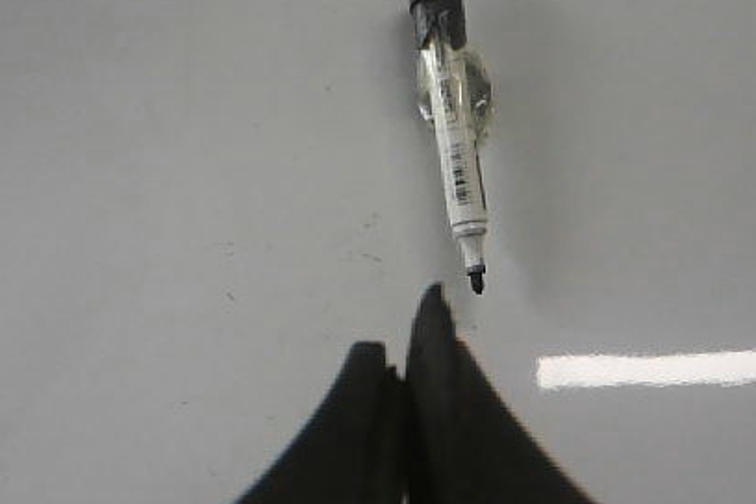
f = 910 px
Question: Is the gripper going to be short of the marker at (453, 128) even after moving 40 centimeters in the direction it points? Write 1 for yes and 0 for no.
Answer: 0

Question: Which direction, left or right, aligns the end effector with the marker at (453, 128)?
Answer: right

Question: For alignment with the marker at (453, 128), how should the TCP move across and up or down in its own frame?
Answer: right by 1.9 centimeters, down by 2.3 centimeters

